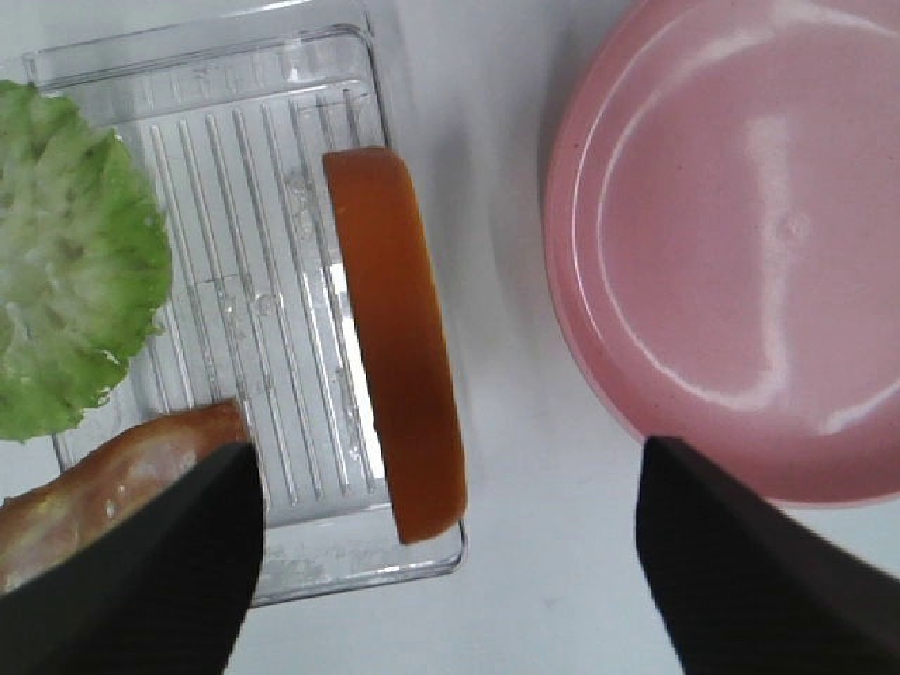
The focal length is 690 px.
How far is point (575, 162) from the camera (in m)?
0.262
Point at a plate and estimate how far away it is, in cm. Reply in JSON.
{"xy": [723, 196], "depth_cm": 27.3}
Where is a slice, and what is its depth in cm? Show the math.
Pixel: (373, 196)
Edges: (364, 150), (440, 532)
Size in pixels = √((440 - 364)² + (532 - 150)²) = 389 px
Physical size ≈ 8.9 cm
Distance from the camera = focal length · physical size / size in pixels = 690 · 8.9 / 389 = 15.8 cm
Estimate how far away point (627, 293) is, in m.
0.276
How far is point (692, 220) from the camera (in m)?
0.274
